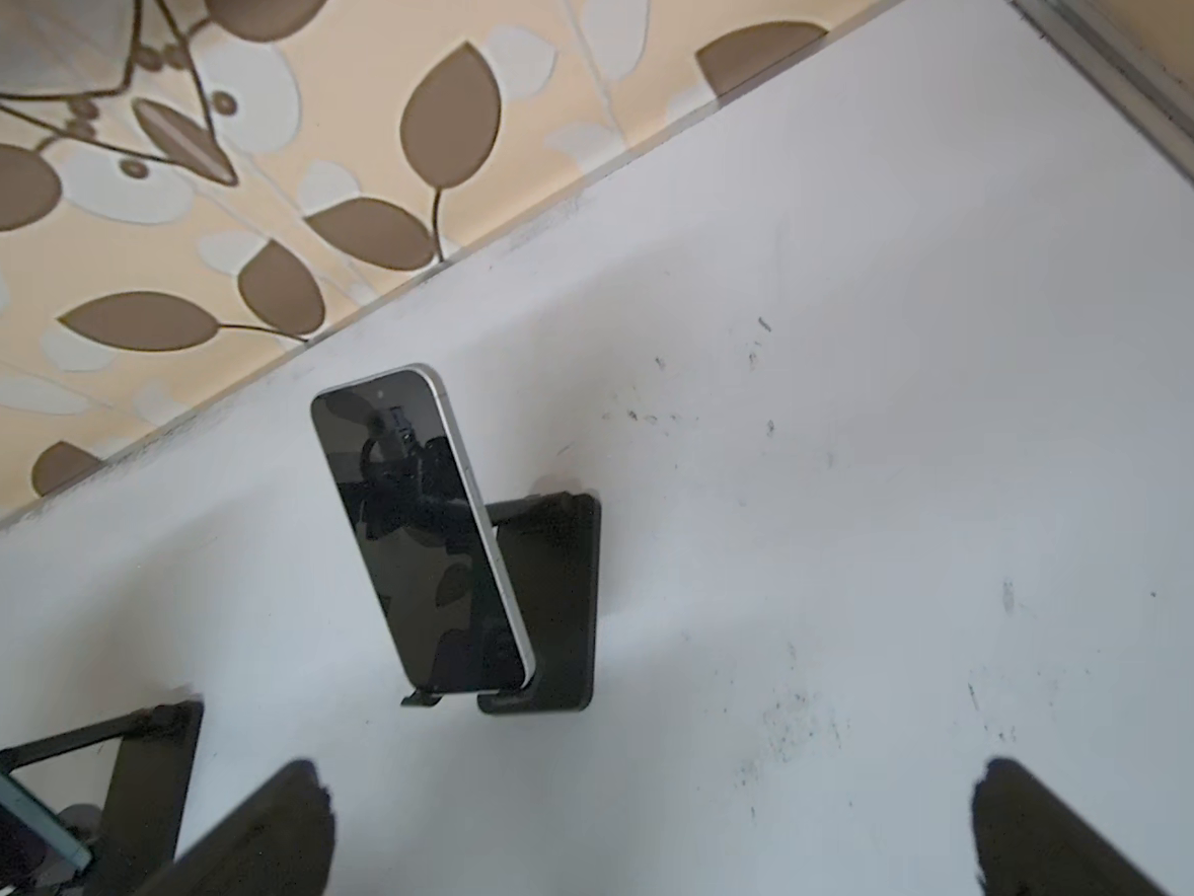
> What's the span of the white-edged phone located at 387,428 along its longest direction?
14.4 cm.
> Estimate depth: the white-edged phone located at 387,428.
29.6 cm.
